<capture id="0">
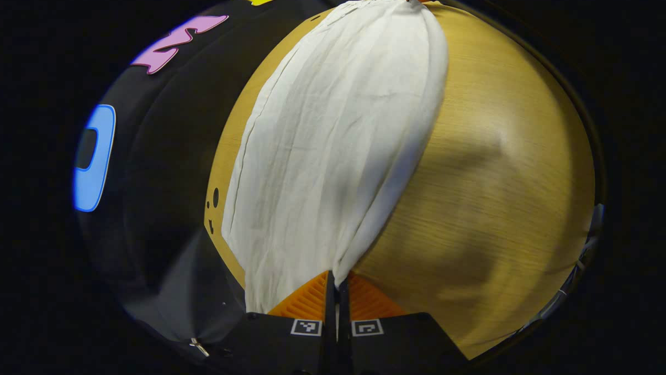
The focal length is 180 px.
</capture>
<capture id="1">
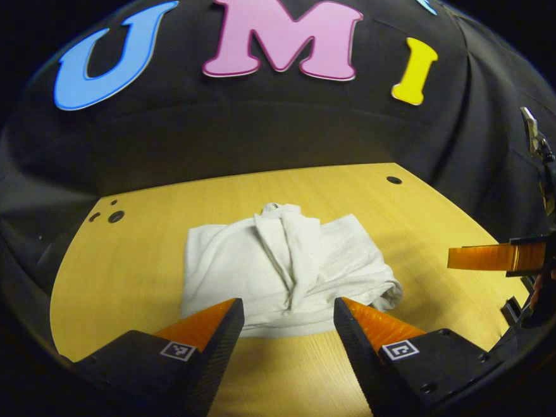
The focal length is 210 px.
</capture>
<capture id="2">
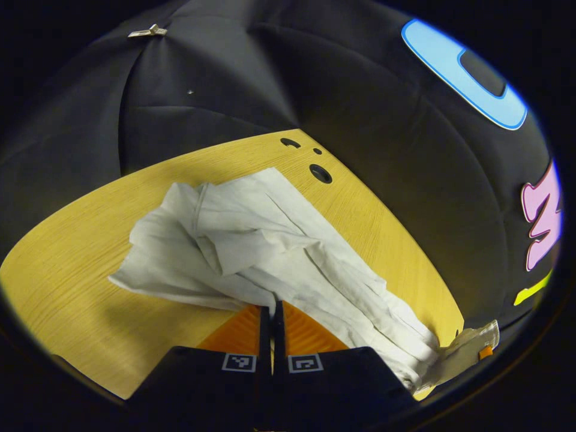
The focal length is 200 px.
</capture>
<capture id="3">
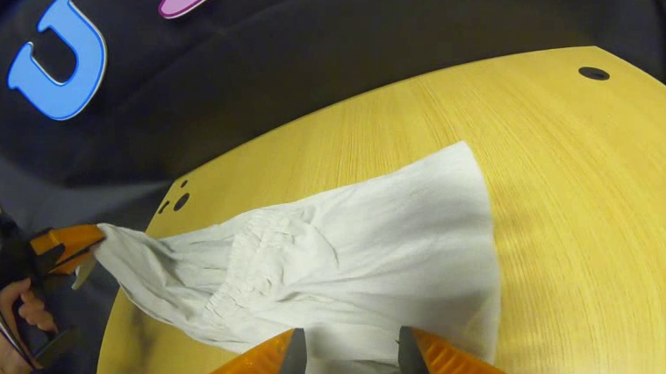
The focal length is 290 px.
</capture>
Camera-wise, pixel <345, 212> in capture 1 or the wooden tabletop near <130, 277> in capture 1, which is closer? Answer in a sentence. The closer one is the wooden tabletop near <130, 277> in capture 1.
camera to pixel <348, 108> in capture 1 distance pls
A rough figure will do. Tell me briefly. Close to 463 mm.
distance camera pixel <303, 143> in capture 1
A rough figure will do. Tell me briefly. Looks like 531 mm.
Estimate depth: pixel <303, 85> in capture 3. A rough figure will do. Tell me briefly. About 453 mm from the camera.
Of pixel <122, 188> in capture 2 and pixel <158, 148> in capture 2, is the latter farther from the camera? Yep
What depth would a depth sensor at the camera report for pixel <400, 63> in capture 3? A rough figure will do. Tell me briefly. 413 mm from the camera.
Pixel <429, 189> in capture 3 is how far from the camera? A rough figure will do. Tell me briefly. About 231 mm from the camera.
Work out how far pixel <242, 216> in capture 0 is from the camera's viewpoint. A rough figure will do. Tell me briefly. 268 mm from the camera.
